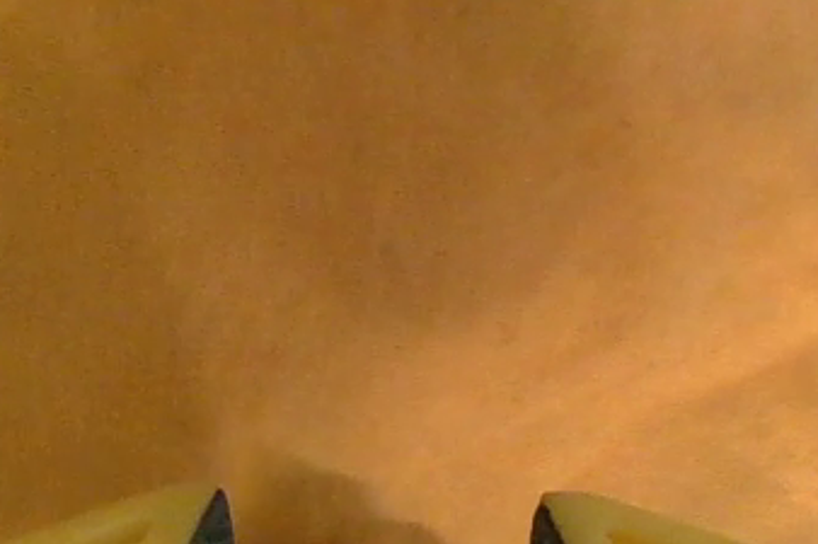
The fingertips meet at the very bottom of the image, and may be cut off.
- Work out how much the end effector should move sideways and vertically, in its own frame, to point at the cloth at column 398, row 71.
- right: 0.1 in, up: 1.3 in
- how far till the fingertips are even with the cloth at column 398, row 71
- 1.8 in
